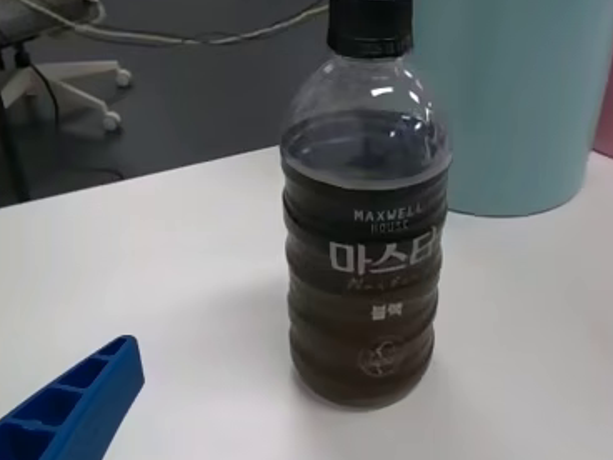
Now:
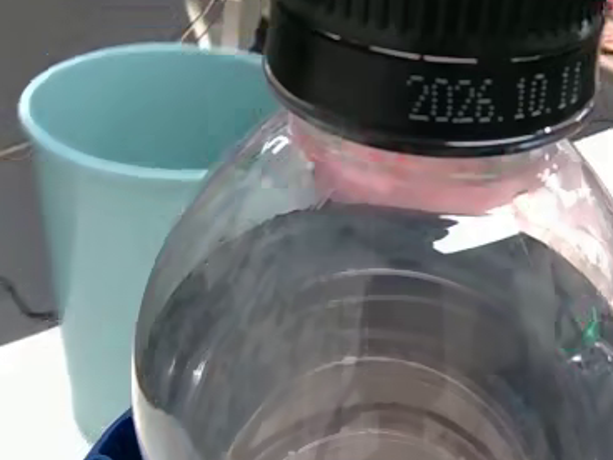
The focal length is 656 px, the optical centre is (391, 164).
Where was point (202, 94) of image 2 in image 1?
out of view
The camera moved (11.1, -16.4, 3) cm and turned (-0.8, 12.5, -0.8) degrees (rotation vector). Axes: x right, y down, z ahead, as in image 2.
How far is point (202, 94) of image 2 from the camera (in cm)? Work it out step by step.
Match in image 1: out of view, so can't triangulate
Depth ≈ 43.6 cm
